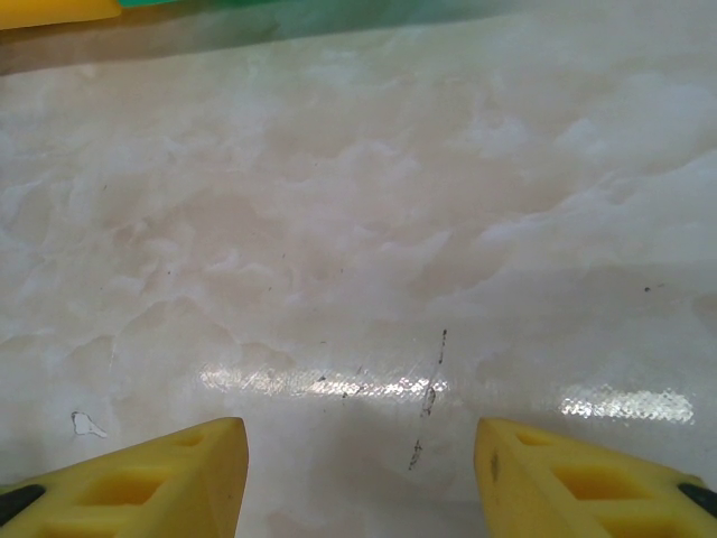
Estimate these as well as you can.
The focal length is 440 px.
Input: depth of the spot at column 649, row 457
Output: 4.1 in.
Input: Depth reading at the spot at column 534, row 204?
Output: 4.8 in.
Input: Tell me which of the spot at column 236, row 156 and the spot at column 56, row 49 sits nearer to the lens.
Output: The spot at column 236, row 156.
